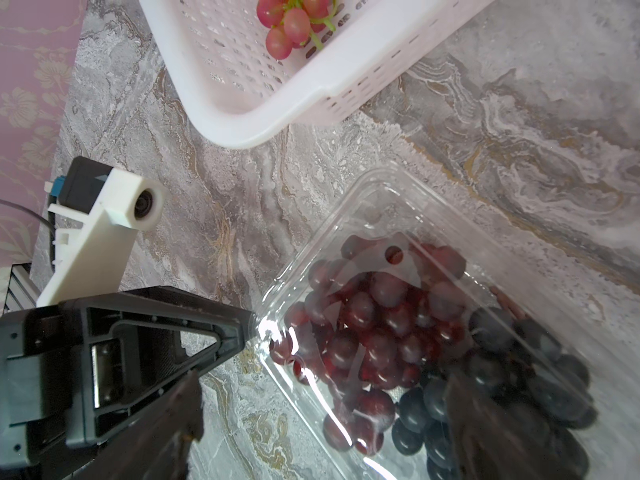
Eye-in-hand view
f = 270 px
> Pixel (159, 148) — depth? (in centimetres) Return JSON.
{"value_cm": 29.7}
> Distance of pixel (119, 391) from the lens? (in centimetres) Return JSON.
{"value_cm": 13.9}
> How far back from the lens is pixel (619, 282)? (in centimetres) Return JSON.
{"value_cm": 14.6}
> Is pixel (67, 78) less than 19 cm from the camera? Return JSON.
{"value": false}
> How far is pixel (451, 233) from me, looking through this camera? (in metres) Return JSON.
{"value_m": 0.179}
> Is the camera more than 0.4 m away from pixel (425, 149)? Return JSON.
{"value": false}
